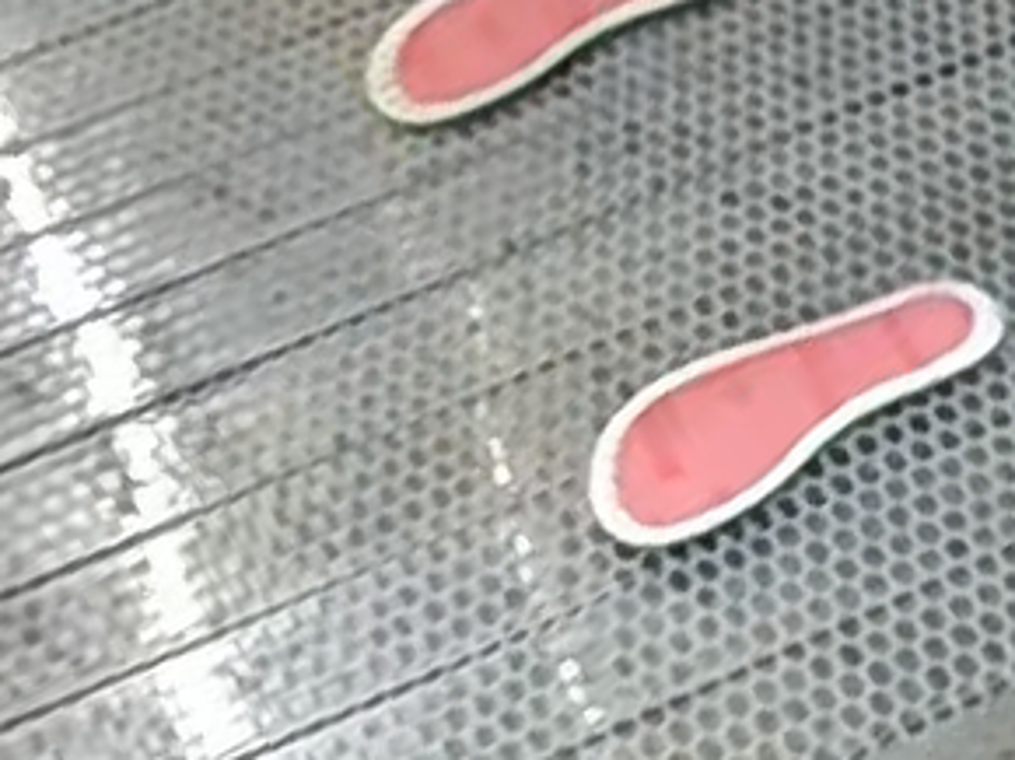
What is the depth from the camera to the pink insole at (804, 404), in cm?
99.2
